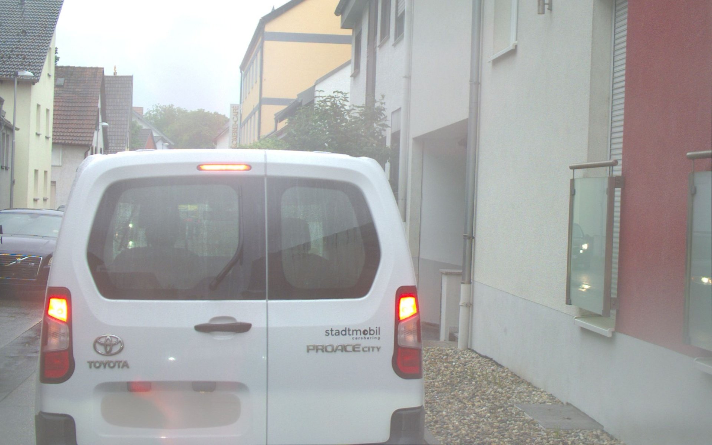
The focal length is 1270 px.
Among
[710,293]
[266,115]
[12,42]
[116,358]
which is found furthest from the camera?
[266,115]

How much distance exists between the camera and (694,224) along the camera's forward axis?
732 cm

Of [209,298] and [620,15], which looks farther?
[620,15]

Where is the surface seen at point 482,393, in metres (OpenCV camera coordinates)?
(1.09, 1.47, 10.73)

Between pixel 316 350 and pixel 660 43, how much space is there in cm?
366

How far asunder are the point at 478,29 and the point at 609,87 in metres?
5.63

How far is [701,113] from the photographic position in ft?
23.7

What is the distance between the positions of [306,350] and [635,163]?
3.73 m

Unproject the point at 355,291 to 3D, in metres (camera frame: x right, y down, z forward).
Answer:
(0.01, 0.33, 5.66)

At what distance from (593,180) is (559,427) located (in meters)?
1.87

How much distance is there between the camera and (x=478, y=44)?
14.7 m

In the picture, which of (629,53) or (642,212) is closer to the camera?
(642,212)

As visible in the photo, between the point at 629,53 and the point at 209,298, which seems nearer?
the point at 209,298

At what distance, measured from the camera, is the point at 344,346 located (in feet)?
18.2

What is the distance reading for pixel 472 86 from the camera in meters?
15.1

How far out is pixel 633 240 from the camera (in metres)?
8.54

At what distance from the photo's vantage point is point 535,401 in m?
10.2

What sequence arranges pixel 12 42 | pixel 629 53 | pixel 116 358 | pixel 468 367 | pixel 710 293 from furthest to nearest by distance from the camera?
pixel 12 42 → pixel 468 367 → pixel 629 53 → pixel 710 293 → pixel 116 358

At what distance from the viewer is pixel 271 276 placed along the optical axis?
556cm

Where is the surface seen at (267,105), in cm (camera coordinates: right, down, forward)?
(-399, -519, 5918)

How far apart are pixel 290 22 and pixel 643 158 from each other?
46827 mm

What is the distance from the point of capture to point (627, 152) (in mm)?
9211

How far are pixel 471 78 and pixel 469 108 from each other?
15.5 inches
